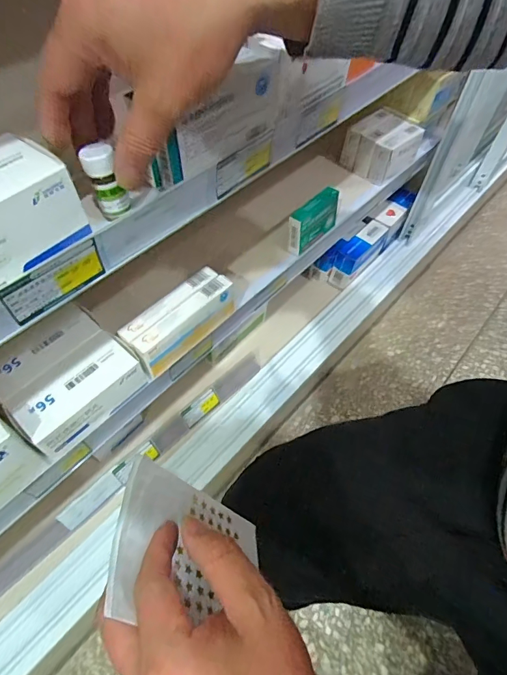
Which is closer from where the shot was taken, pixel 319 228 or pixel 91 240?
pixel 91 240

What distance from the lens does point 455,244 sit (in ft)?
3.644

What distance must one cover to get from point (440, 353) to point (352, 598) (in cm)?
63.3

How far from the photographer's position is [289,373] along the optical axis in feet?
2.341

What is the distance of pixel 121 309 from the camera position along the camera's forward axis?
54.6 cm

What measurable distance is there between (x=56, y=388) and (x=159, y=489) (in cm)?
18.6

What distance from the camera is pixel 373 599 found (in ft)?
1.265

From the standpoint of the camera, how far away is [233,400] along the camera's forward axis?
0.687 metres

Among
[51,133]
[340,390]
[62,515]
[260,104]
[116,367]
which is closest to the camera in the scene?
[51,133]

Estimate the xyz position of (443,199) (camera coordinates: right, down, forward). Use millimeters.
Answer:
(477, -347, 1014)

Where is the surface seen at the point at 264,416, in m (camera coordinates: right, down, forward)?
(0.019, 0.135, 0.688)

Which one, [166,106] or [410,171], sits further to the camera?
[410,171]

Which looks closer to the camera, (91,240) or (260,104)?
(91,240)

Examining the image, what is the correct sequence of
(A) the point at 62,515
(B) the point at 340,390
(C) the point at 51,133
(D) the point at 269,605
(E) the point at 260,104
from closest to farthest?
1. (D) the point at 269,605
2. (C) the point at 51,133
3. (E) the point at 260,104
4. (A) the point at 62,515
5. (B) the point at 340,390

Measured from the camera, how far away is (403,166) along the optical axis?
703mm

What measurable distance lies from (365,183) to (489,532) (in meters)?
0.564

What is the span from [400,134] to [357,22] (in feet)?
1.666

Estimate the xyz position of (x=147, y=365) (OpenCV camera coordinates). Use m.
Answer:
(-0.115, 0.030, 0.439)

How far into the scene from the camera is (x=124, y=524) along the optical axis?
246 millimetres

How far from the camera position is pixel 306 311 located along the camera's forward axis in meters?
0.822

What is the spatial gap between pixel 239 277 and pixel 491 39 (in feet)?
1.238

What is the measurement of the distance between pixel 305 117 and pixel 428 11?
16.0 centimetres

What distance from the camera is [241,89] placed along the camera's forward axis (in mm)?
297
